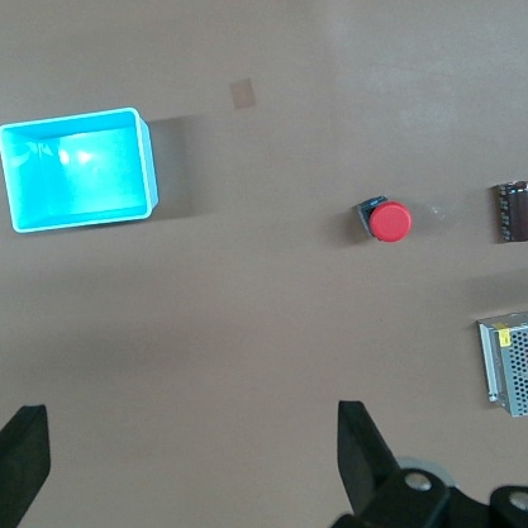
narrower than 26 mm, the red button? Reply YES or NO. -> NO
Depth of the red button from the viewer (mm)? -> around 466 mm
